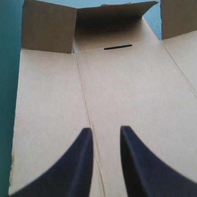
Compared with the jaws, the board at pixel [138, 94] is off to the right.
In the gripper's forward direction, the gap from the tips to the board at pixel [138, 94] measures 0.21 meters.
